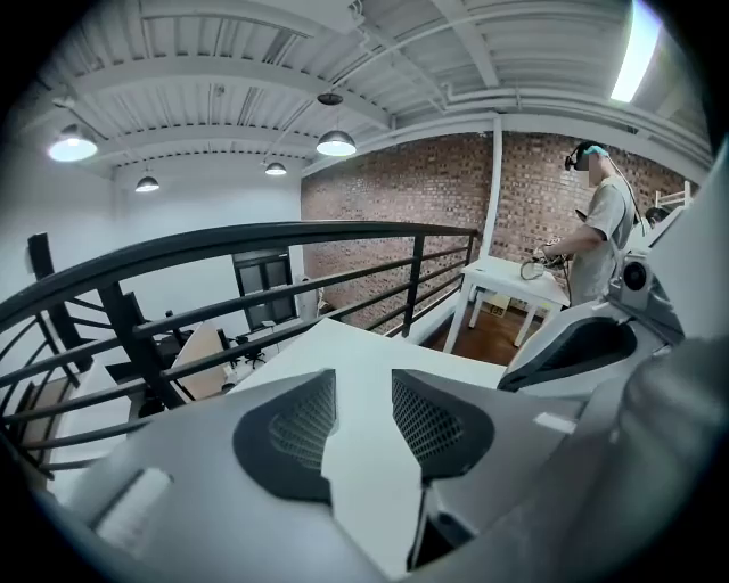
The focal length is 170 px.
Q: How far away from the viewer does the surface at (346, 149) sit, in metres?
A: 1.94
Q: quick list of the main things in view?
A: Gripper, railing, white tables, person in headset, pendant lamps
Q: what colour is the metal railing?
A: The railing is black.
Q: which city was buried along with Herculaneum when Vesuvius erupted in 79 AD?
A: Pompeii
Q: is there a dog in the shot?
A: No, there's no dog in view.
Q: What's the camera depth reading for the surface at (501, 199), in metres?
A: 1.80
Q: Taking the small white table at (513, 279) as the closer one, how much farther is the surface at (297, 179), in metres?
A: 4.47
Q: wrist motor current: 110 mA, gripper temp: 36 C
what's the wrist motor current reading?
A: The wrist motor current is 110 mA.
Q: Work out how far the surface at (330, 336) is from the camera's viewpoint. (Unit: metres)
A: 0.36
